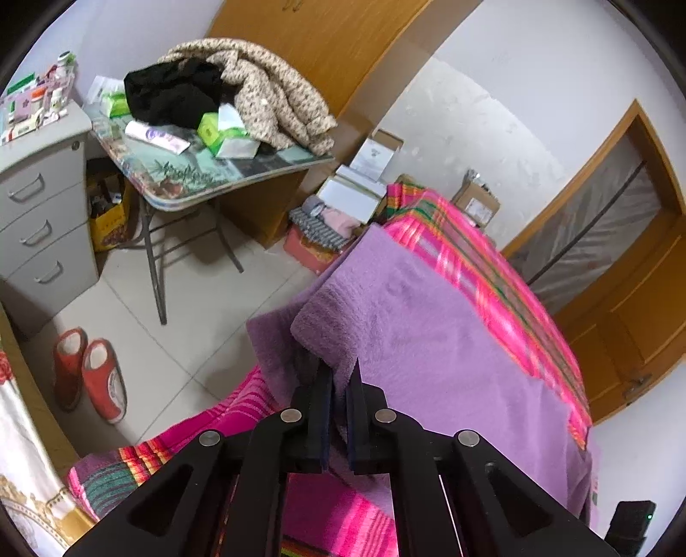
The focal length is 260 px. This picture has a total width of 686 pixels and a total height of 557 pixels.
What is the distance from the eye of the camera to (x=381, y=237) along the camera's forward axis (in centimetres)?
19.1

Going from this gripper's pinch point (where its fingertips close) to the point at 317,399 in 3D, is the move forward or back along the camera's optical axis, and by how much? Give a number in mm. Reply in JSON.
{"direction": "back", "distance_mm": 49}

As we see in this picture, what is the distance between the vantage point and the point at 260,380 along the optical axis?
127 mm

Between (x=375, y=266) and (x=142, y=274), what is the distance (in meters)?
0.960

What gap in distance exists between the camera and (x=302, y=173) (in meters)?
0.907

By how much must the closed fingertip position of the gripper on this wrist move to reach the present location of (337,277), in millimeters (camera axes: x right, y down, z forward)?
(-2, -44, 4)

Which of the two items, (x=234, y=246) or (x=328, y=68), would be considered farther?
(x=234, y=246)

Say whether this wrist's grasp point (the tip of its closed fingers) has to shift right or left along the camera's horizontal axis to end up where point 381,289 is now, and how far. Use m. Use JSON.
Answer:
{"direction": "right", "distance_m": 0.025}

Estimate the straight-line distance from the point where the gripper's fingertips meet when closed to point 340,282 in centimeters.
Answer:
4.1

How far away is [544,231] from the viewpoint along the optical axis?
4.344 feet

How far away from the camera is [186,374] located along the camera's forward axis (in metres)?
0.690

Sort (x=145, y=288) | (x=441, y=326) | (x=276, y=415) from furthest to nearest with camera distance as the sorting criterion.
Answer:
1. (x=145, y=288)
2. (x=441, y=326)
3. (x=276, y=415)

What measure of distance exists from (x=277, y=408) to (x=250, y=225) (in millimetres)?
1139

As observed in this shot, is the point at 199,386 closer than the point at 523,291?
No

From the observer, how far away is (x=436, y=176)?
1217 mm

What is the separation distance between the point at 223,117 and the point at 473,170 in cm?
118.8

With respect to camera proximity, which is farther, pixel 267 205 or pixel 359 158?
pixel 359 158

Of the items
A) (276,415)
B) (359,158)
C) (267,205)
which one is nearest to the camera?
(276,415)

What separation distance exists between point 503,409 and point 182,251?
1.097m

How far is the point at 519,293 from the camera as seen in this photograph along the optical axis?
1.682ft

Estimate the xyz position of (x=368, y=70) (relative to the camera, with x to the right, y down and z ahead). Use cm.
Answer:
(8.5, -70.7, 61.1)

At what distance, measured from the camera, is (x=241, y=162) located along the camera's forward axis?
46.3cm

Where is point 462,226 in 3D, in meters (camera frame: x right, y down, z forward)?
(0.265, -0.150, 0.525)

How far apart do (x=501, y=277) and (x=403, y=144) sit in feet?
3.373

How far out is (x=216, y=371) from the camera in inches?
29.50

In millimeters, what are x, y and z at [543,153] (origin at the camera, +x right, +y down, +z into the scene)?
(1025, -716, 902)
